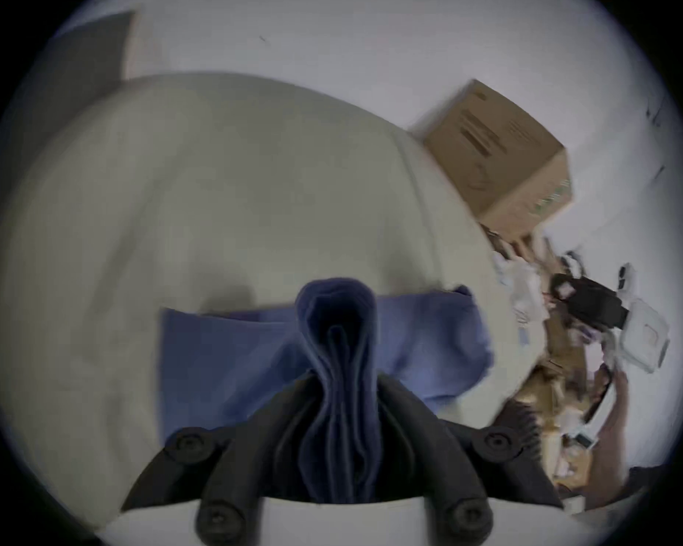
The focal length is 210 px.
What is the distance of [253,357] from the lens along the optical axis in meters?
0.157

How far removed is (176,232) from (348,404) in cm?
22.8

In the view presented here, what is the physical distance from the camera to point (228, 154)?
259 millimetres

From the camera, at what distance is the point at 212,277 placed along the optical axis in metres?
0.179

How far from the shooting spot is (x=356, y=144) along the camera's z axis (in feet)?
1.536

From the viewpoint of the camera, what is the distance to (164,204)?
18.0 centimetres

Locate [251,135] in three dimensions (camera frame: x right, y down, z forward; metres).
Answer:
(-0.164, -0.251, 0.305)

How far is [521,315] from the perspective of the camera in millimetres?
560

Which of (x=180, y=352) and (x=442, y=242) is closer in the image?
(x=180, y=352)

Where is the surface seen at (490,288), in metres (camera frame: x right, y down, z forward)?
(0.416, 0.043, 0.490)

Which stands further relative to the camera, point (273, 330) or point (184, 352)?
point (273, 330)

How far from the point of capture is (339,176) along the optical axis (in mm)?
354

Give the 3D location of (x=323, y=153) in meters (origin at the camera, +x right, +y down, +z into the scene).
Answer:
(-0.035, -0.238, 0.373)

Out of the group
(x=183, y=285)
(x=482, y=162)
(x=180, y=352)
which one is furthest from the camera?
(x=482, y=162)

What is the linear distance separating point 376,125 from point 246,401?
865 mm

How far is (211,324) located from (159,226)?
5.14 inches

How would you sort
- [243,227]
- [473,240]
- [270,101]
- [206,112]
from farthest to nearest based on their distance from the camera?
[473,240] > [270,101] > [206,112] > [243,227]

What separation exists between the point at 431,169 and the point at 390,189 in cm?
41.4

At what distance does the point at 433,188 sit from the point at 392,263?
1.386ft

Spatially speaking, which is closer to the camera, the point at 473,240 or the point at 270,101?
the point at 270,101

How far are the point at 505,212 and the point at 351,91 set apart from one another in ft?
2.740

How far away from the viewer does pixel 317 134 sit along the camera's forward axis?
0.403 meters

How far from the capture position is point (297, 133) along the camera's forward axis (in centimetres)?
36.9
